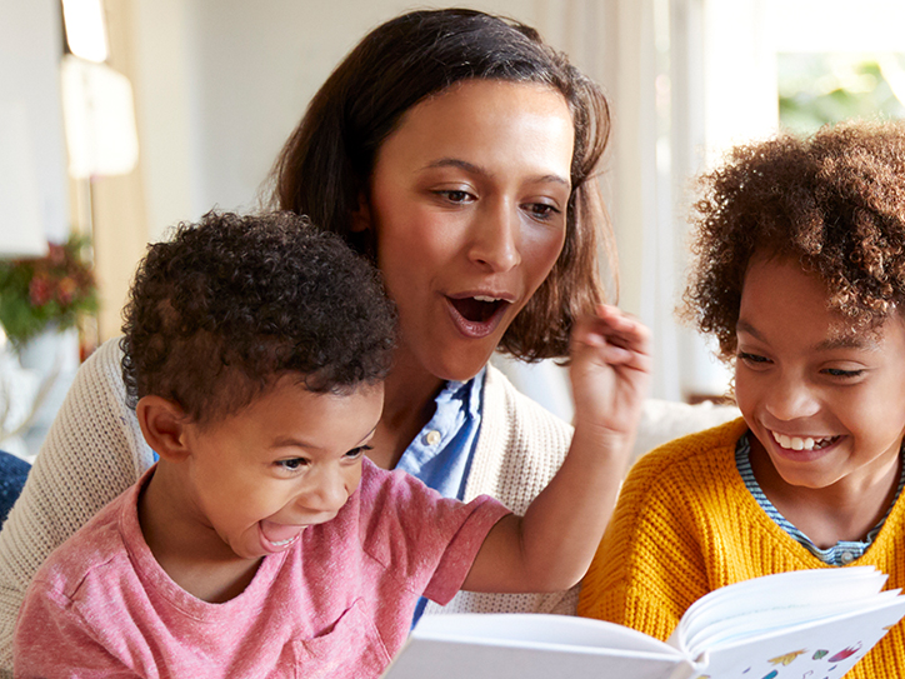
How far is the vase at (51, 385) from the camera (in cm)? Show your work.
Edges: (54, 329), (31, 455)
True size ≈ 36.0 cm
Apparent size = √((54 − 31)² + (455 − 329)²) = 128 px
Focal length ≈ 1260 px
Depth = focal length × true size ÷ apparent size = 1260 × 36.0 ÷ 128 = 354.4 cm
